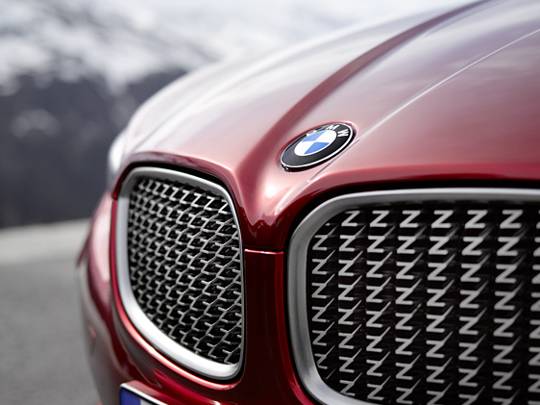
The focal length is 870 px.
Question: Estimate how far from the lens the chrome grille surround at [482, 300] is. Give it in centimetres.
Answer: 74.9 cm

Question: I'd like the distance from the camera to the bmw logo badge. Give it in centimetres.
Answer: 87.2 cm

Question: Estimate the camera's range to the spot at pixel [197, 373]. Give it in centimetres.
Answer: 92.0 cm

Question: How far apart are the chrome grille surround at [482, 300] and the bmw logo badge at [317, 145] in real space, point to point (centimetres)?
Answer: 23.0 cm

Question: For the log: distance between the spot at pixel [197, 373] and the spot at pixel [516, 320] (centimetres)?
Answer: 35.9 cm

